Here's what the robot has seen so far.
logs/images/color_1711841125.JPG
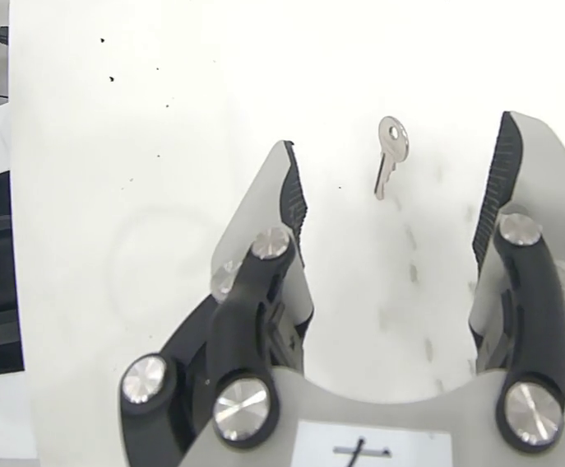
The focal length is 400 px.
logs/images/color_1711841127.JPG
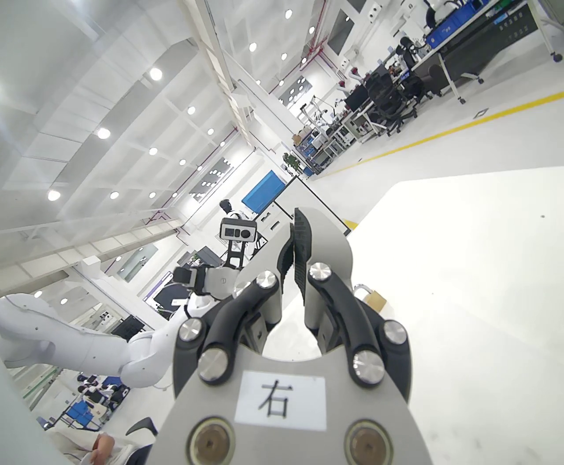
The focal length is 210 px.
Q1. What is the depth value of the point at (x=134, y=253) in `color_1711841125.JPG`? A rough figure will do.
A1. Estimated at 22 cm.

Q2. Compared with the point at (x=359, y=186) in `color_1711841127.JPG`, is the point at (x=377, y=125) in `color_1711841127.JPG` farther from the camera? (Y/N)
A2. Y

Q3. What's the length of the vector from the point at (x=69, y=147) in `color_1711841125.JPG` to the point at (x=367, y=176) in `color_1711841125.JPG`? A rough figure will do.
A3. My estimate is 18 cm.

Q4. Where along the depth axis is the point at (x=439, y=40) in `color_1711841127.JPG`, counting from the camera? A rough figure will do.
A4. The point at (x=439, y=40) in `color_1711841127.JPG` sits about 231 cm away.

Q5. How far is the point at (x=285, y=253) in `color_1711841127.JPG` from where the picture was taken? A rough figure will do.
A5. Roughly 11 cm from the viewpoint.

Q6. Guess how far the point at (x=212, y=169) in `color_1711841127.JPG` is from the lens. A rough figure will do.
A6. About 618 cm from the camera.

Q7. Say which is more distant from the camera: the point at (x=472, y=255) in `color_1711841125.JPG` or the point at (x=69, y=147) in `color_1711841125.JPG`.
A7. The farther one is the point at (x=69, y=147) in `color_1711841125.JPG`.

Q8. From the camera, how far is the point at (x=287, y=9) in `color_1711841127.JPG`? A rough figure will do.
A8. Approximately 395 cm.

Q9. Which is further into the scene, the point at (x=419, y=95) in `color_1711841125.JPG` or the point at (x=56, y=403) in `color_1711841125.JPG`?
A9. The point at (x=56, y=403) in `color_1711841125.JPG` is further.

